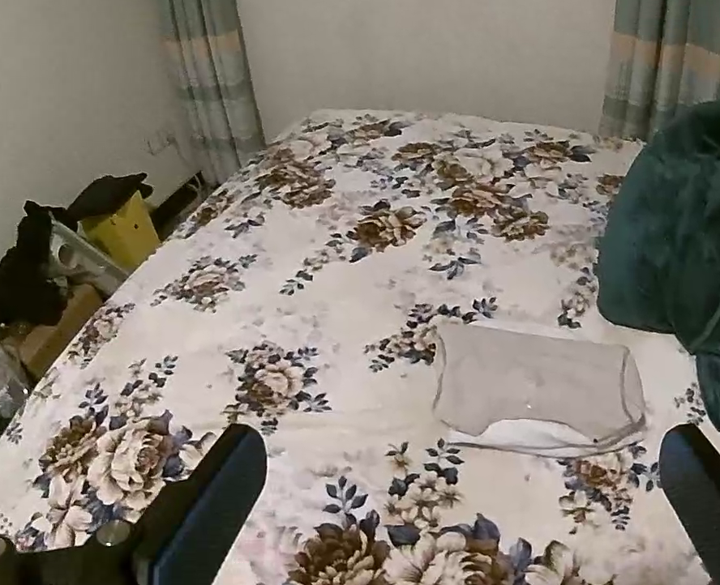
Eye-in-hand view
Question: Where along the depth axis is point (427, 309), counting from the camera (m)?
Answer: 0.94

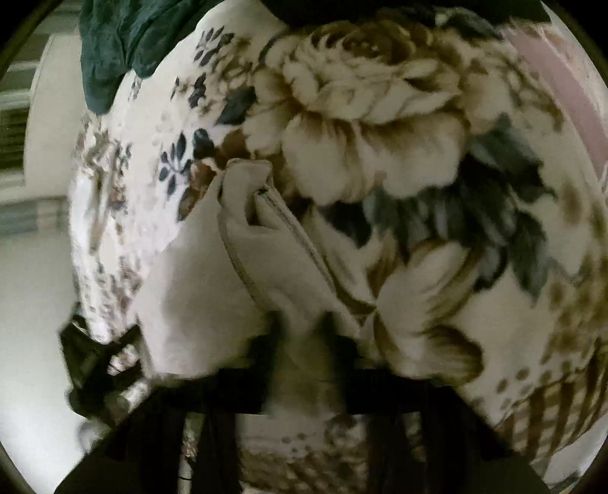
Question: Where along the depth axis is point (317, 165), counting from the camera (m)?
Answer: 0.18

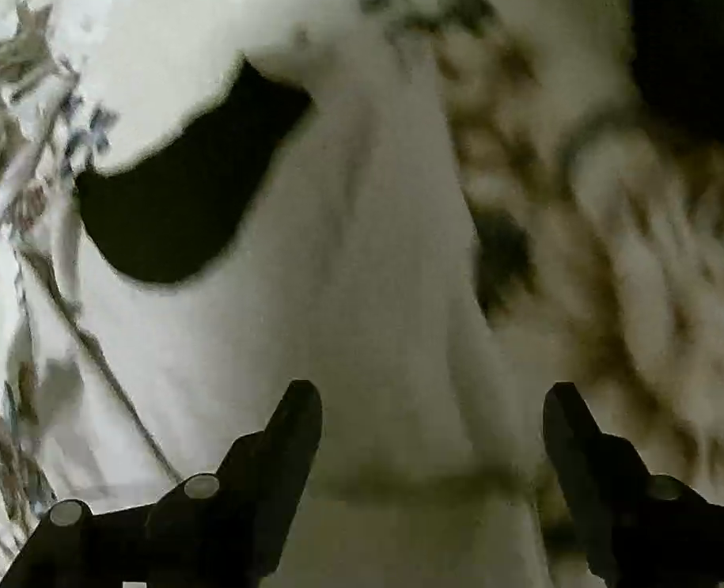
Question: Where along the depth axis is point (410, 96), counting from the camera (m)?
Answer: 0.23

